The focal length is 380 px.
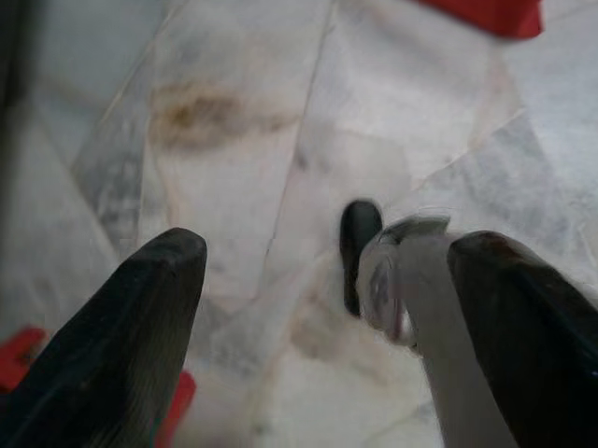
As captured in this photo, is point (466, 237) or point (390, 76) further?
point (390, 76)

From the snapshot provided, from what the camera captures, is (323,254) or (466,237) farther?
(323,254)

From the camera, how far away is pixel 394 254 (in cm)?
26.3

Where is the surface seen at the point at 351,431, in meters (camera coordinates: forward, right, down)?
(0.651, 0.089, 0.361)

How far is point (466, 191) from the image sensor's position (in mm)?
617

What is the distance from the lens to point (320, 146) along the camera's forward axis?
0.621 meters

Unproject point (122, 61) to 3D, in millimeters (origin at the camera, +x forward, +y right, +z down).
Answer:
(635, -304, -280)

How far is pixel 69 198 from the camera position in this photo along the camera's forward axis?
65.6cm

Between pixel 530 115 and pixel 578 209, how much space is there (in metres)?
0.174

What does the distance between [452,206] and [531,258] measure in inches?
22.80

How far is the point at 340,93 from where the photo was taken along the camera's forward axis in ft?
2.014

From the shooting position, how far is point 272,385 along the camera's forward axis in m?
0.654

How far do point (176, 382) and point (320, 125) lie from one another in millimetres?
572

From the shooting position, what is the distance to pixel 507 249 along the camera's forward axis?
8.4 centimetres

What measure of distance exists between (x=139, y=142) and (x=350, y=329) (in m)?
0.483

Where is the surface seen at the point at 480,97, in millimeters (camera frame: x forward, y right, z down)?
(606, 293, -208)

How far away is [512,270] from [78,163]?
0.730 meters

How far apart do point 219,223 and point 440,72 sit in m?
0.443

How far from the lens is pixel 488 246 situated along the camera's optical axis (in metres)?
0.088

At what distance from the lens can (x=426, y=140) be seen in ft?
2.014
